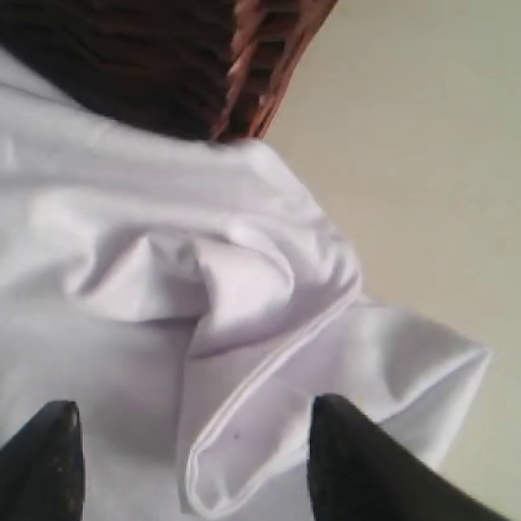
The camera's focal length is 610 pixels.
- gripper-frame up/down to the dark wicker basket at <185, 68> (centimetres; use signs: + is up): 7
- axial distance tip to the dark wicker basket at <185, 68> (centimetres): 8
